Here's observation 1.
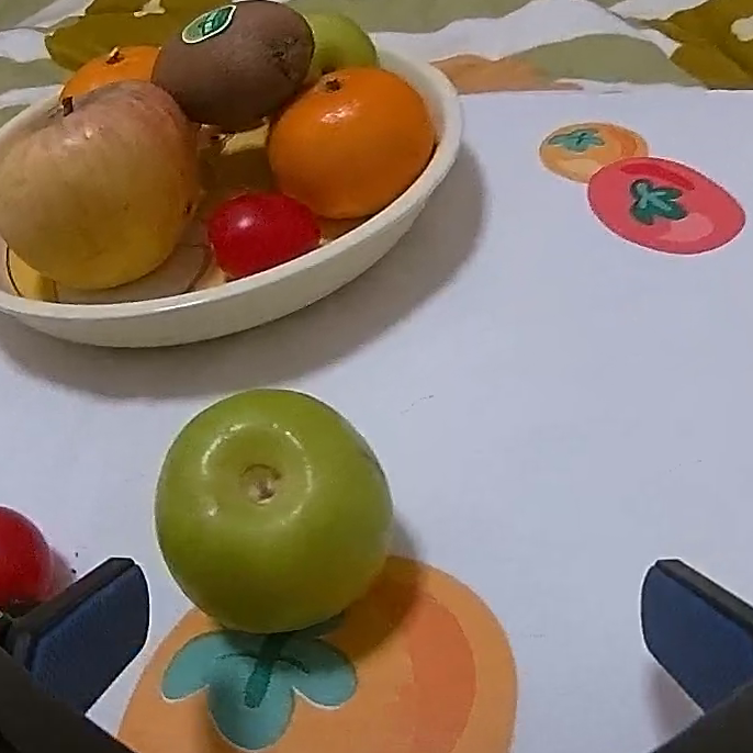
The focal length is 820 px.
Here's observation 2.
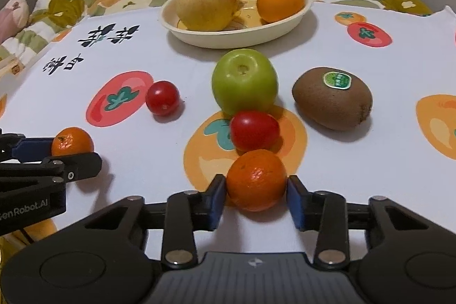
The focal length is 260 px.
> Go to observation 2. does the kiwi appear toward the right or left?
right
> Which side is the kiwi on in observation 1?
left
